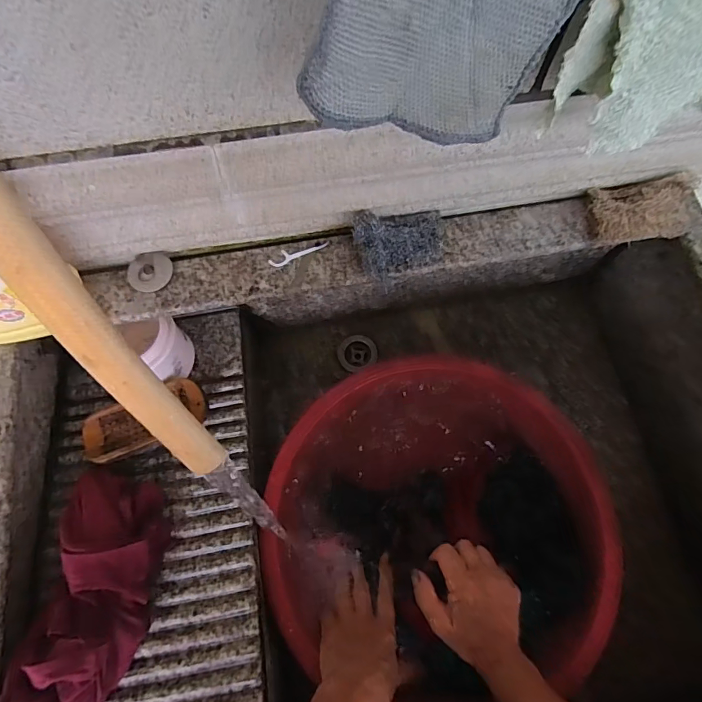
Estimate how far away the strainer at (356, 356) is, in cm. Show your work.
Endpoints: (336, 353), (377, 353)
Physical span ≈ 6.3 cm
Span in pixels = 377 - 336 = 41 px
Focal length ≈ 450 px
Depth = focal length × physical span / span in pixels = 450 × 6.3 / 41 = 69.1 cm
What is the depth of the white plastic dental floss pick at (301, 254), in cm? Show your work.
Endpoints: (271, 266), (328, 241)
Physical span ≈ 6.8 cm
Span in pixels = √((328 - 271)² + (266 - 241)²) = 62 px
Depth = focal length × physical span / span in pixels = 450 × 6.8 / 62 = 49.4 cm
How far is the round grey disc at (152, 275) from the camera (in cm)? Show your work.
Endpoints: (126, 272), (173, 272)
Physical span ≈ 4.9 cm
Span in pixels = 173 - 126 = 47 px
Depth = focal length × physical span / span in pixels = 450 × 4.9 / 47 = 46.9 cm
